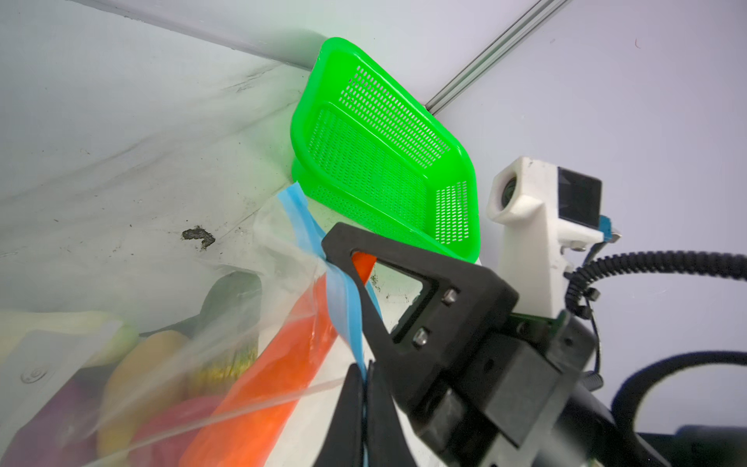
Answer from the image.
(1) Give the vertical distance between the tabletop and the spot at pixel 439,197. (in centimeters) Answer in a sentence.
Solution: Relative to the tabletop, the height of the spot at pixel 439,197 is 2.0 cm.
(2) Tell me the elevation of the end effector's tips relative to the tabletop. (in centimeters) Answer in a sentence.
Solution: The tool tip's height over the tabletop is 25.0 cm.
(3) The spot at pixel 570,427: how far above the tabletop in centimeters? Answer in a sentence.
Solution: Measured up from the tabletop, the spot at pixel 570,427 is at 28.4 cm.
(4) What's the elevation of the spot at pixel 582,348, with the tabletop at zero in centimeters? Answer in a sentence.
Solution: Relative to the tabletop, the height of the spot at pixel 582,348 is 30.2 cm.
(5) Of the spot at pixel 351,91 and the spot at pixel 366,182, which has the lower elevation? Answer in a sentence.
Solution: The one that's lower is the spot at pixel 366,182.
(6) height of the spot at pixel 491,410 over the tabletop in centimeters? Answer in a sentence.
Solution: Measured up from the tabletop, the spot at pixel 491,410 is at 28.1 cm.
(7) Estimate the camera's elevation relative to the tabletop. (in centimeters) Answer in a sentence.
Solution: The camera is 33.7 cm above the tabletop.
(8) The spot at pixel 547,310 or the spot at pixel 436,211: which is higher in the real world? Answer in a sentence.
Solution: Of the spot at pixel 547,310 and the spot at pixel 436,211, the spot at pixel 547,310 is higher.
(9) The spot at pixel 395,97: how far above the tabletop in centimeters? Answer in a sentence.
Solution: Relative to the tabletop, the height of the spot at pixel 395,97 is 8.4 cm.
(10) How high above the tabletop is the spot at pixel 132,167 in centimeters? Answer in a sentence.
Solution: Measured up from the tabletop, the spot at pixel 132,167 is at 0.0 cm.
